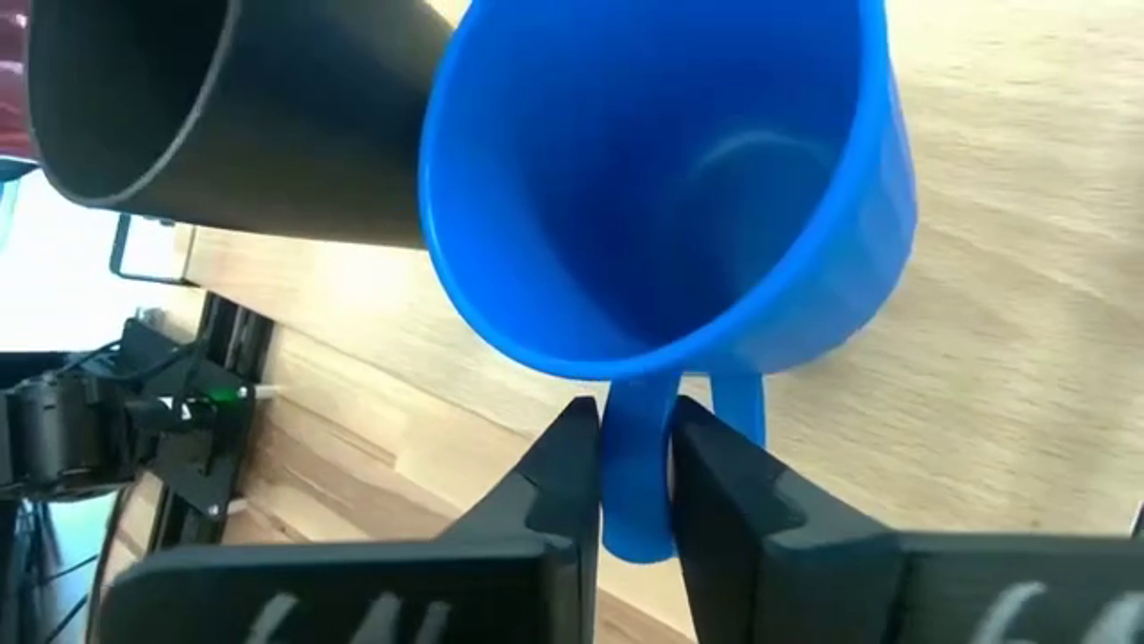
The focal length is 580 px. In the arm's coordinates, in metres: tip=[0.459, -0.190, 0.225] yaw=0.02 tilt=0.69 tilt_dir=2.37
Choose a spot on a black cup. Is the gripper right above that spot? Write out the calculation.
Black cup: at (227, 110)
Where the gripper would land: (745, 407)
Error right in the image ≈ -0.052 m
Error up in the image ≈ 0.053 m
Image right, in the arm's axes = (cos(yaw), sin(yaw)) = (cos(0.02), sin(0.02)) = (1.000, 0.020)
Image up, in the arm's axes = (-sin(yaw), cos(yaw)) = (-0.020, 1.000)
Move = error right · image right + error up · image up = -0.052 · (1.000, 0.020) + 0.053 · (-0.020, 1.000) = (-0.053, 0.052) m
New position = tip + move = (0.459, -0.190) + (-0.053, 0.052) = (0.406, -0.138) m
Length of the move = √((-0.053)² + 0.052²) = 0.074 m
Lined up (within 0.02 m)? 0.074 ≥ 0.02, so no
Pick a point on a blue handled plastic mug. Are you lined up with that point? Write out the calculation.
Blue handled plastic mug: at (669, 217)
Where the gripper would land: (745, 407)
Error right in the image ≈ -0.009 m
Error up in the image ≈ 0.051 m
Image right, in the arm's axes = (cos(yaw), sin(yaw)) = (cos(0.02), sin(0.02)) = (1.000, 0.020)
Image up, in the arm's axes = (-sin(yaw), cos(yaw)) = (-0.020, 1.000)
Move = error right · image right + error up · image up = -0.009 · (1.000, 0.020) + 0.051 · (-0.020, 1.000) = (-0.010, 0.051) m
New position = tip + move = (0.459, -0.190) + (-0.010, 0.051) = (0.449, -0.139) m
Length of the move = √((-0.010)² + 0.051²) = 0.052 m
Lined up (within 0.02 m)? 0.052 ≥ 0.02, so no
